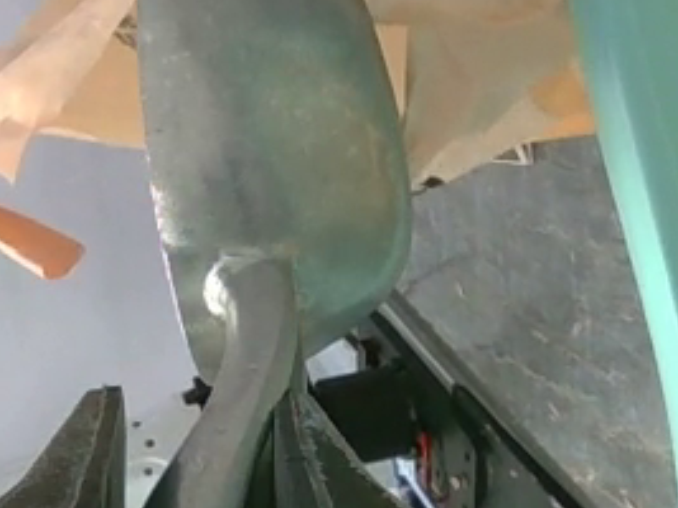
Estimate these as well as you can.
Q1. Looking at this photo, is the point at (x=3, y=369) farther from the camera than the point at (x=316, y=237)? Write 1 for yes and 0 for no.
A1. 1

Q2. Estimate depth: the point at (x=432, y=199). Use centimeters.
A2. 67.8 centimetres.

Q3. Where along the depth axis is the point at (x=656, y=29), counting from the camera, in centimeters?
A3. 20.1 centimetres.

